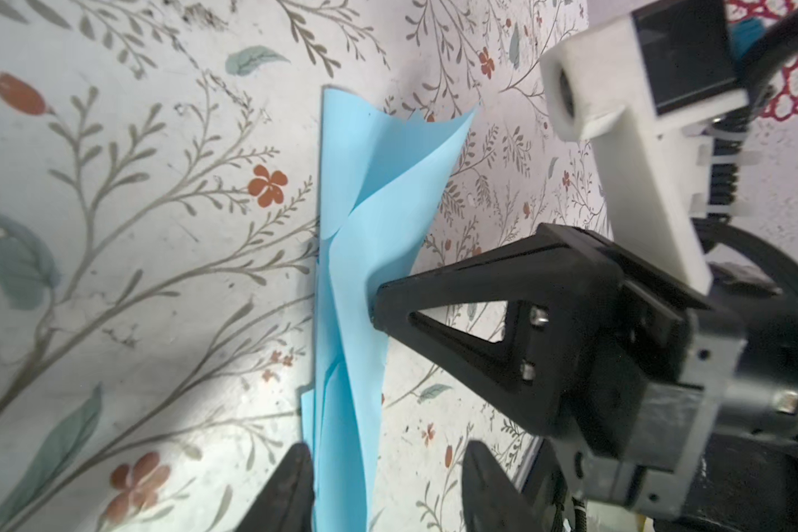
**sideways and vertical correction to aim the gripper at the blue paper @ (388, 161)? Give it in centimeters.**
right: 0.2, up: 4.6

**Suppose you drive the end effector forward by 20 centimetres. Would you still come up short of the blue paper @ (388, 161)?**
Nope

